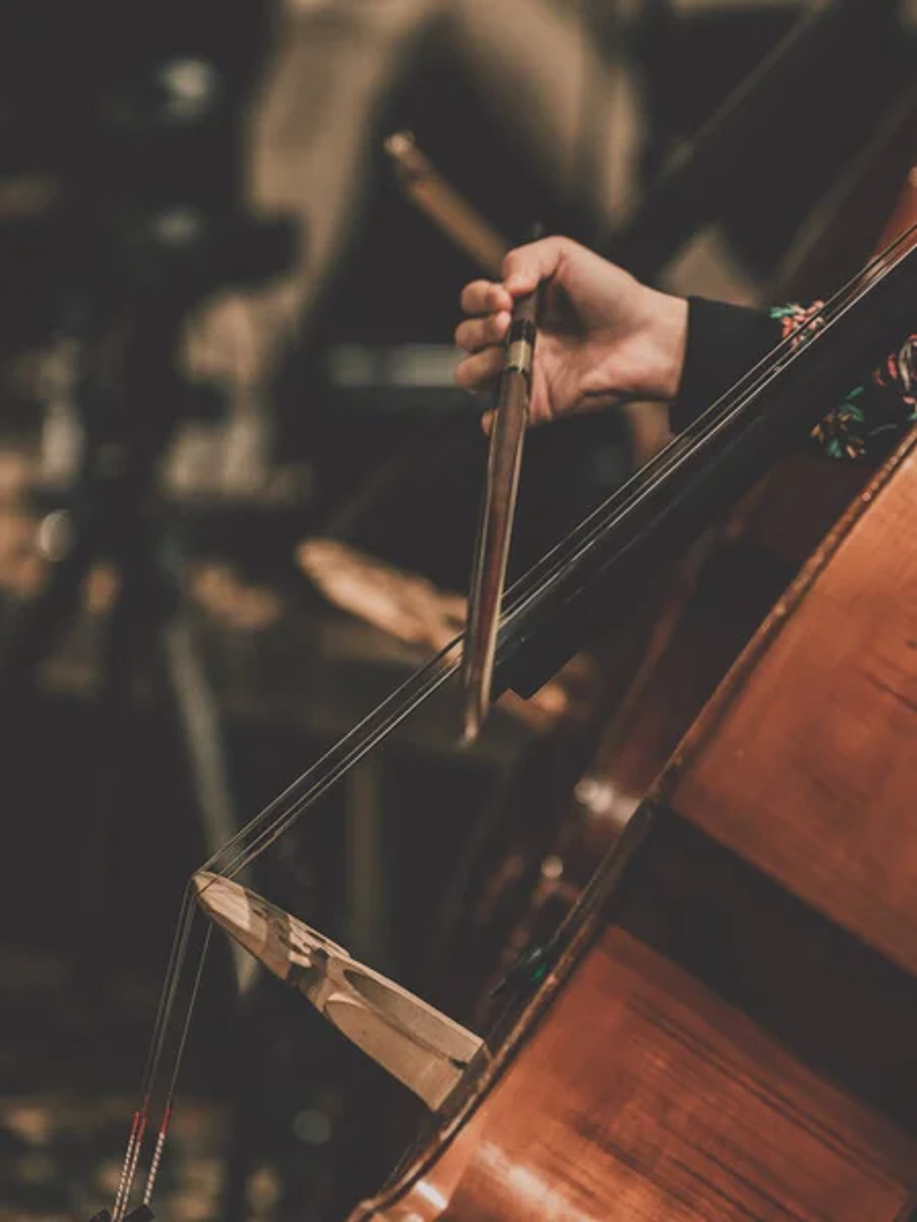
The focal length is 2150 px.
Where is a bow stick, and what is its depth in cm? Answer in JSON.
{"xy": [500, 512], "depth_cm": 108.2}
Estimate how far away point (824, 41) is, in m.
1.466
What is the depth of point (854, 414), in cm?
131.1
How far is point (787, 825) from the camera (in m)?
1.127
